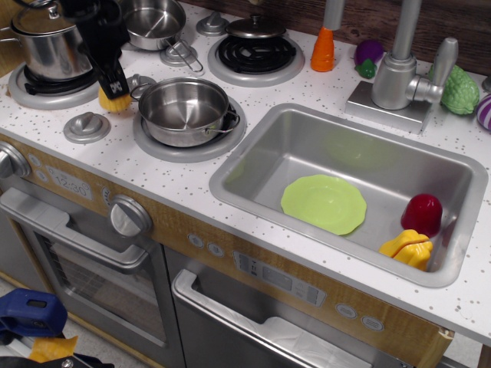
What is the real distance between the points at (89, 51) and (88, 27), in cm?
2.8
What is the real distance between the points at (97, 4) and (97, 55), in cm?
5.2
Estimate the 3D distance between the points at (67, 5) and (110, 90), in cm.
10.3
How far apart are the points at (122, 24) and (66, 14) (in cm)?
5.4
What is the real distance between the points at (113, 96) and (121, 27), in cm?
8.3
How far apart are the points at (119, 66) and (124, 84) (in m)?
0.025
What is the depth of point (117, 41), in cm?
49.4
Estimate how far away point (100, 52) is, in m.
0.492
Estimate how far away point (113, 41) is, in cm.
49.2
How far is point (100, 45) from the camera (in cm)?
48.8
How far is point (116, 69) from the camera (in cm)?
49.8
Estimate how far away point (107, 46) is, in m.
0.493
